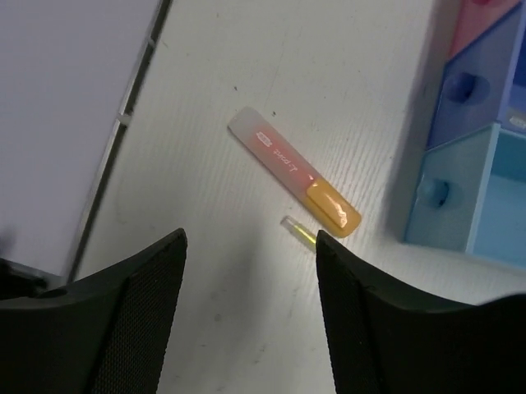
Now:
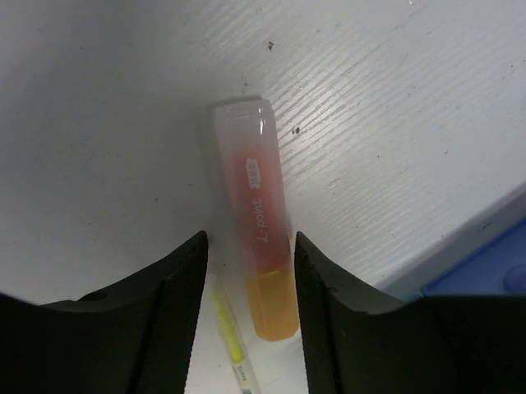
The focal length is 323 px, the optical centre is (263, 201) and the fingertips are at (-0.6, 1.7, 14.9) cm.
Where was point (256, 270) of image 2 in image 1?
[303, 190]
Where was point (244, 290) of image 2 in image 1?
[306, 211]
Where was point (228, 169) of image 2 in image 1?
[252, 146]
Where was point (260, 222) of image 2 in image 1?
[286, 161]
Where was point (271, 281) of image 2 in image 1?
[318, 190]
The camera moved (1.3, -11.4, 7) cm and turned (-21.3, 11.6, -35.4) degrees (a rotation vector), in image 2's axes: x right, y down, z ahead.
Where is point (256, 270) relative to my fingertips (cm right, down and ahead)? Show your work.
Same point in image 1: (303, 190)
Lens distortion: small
Corrected for the turn = (303, 190) rotated by (21.3, -11.6, 35.4) degrees = (278, 78)
Disparity in y = 78 - 270 = -192 px
Pixels from centre = 78 - 201 = -123 px
Depth = (focal length * move down - pixels from centre * move ahead) / disparity = (323 * (-11.4) - (-123) * 7) / (-192) = (-3682.2 - (-861)) / (-192) = -2821.2 / (-192) = 14.7 cm
Right of the camera = (x - centre x) * depth / focal length = (256 - 263) * 14.7 / 323 = -0.3 cm
Down from the camera = (y - centre y) * depth / focal length = (270 - 201) * 14.7 / 323 = 3.1 cm
From the fingertips = (right, down, depth) - fingertips = (-0.3, 3.1, 14.7) - (-0.6, 1.7, 14.9) = (0.3, 1.4, -0.2) cm
Would closing now pinch that exact spot? yes
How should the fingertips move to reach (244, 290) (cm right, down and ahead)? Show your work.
Same point in image 1: (306, 211)
Lens distortion: small
Corrected for the turn = (306, 211) rotated by (21.3, -11.6, 35.4) degrees = (267, 99)
Disparity in y = 99 - 290 = -191 px
Pixels from centre = 99 - 201 = -102 px
Depth = (focal length * move down - pixels from centre * move ahead) / disparity = (323 * (-11.4) - (-102) * 7) / (-191) = (-3682.2 - (-714)) / (-191) = -2968.2 / (-191) = 15.5 cm
Right of the camera = (x - centre x) * depth / focal length = (244 - 263) * 15.5 / 323 = -0.9 cm
Down from the camera = (y - centre y) * depth / focal length = (290 - 201) * 15.5 / 323 = 4.3 cm
From the fingertips = (right, down, depth) - fingertips = (-0.9, 4.3, 15.5) - (-0.6, 1.7, 14.9) = (-0.3, 2.6, 0.6) cm
Would closing now pinch that exact spot? no
